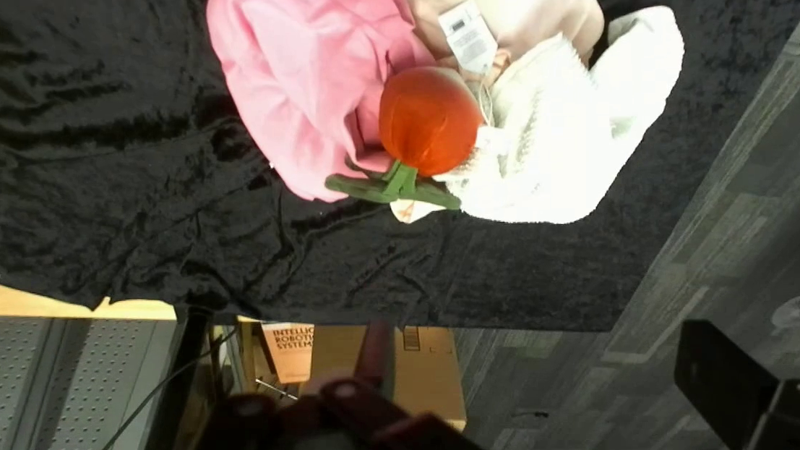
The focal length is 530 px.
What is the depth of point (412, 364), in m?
1.091
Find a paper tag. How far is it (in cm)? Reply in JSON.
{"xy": [472, 44], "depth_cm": 40.4}
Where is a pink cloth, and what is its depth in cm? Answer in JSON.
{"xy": [311, 53], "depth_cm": 40.4}
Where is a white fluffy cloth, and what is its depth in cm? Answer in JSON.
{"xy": [575, 114], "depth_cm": 39.5}
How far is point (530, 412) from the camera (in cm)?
265.0
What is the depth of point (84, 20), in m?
0.440
